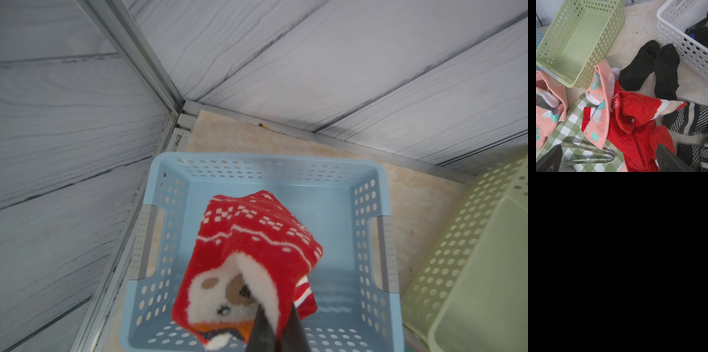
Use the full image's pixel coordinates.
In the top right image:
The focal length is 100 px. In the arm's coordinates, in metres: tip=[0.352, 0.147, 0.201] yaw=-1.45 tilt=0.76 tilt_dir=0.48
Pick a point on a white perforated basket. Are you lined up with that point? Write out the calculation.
White perforated basket: pixel (697, 59)
Where the gripper would land if lowered vertically: (627, 130)
Offset right in the image: about 0.152 m
Offset up in the image: about 0.141 m
Image right, in the arm's axes = (cos(yaw), sin(yaw)) = (cos(-1.45), sin(-1.45)) = (0.121, -0.993)
Image up, in the arm's axes = (-sin(yaw), cos(yaw)) = (0.993, 0.121)
Move = offset right * image right + offset up * image up = 0.152 * (0.121, -0.993) + 0.141 * (0.993, 0.121) = (0.158, -0.134) m
Goal = tip + move = (0.352, 0.147) + (0.158, -0.134) = (0.510, 0.013) m
Distance to move = sqrt(0.158^2 + (-0.134)^2) = 0.207 m
Lined up (within 0.02 m)? 0.207 >= 0.02, so no
